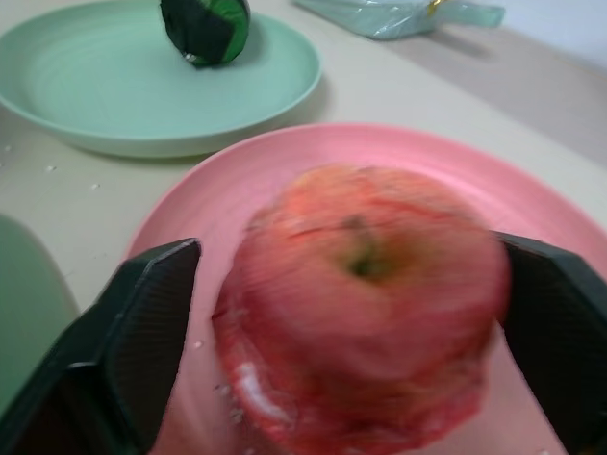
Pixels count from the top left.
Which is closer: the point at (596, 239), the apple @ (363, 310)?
The apple @ (363, 310).
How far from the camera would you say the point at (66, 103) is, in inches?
9 in.
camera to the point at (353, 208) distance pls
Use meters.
0.08 m.
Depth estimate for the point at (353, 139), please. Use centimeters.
21 cm.
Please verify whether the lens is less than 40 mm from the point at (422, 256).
No.
